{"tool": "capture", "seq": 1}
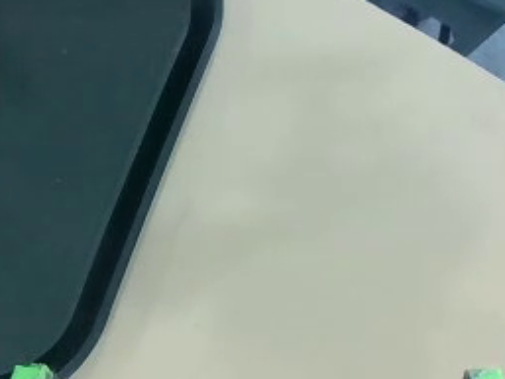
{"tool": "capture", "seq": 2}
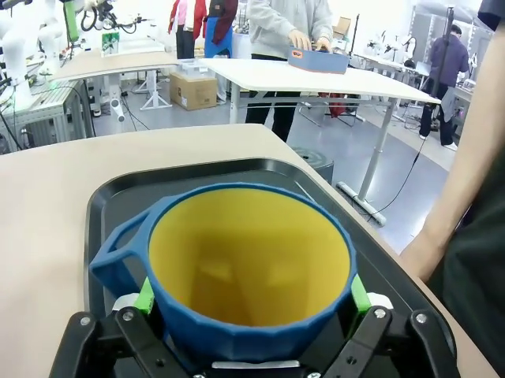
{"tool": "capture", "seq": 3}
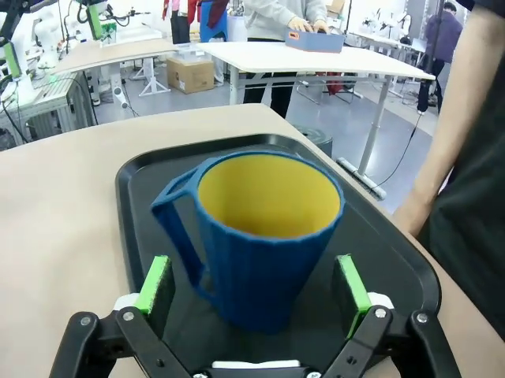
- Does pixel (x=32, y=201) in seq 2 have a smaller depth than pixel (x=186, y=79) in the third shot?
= Yes.
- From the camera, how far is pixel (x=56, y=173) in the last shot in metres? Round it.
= 0.35
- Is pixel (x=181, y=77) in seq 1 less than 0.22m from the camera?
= No.
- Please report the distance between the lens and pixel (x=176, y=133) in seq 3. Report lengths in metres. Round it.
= 0.44
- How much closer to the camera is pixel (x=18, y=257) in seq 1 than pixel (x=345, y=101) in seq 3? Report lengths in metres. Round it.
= 2.91
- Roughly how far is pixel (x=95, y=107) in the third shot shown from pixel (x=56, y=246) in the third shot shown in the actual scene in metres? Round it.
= 3.04
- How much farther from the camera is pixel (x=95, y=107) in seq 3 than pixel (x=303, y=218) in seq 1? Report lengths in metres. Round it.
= 2.30
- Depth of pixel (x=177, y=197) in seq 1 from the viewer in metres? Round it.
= 0.35
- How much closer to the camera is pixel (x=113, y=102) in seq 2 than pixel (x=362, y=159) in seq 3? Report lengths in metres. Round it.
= 0.77
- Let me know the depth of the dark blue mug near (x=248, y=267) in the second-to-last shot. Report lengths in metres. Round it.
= 0.15
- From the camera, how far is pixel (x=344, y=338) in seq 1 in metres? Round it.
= 0.37
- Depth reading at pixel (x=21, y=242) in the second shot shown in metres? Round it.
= 0.23
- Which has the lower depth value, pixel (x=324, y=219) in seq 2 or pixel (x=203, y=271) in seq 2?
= pixel (x=324, y=219) in seq 2
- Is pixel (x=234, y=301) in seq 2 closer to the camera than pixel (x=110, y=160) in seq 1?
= Yes.
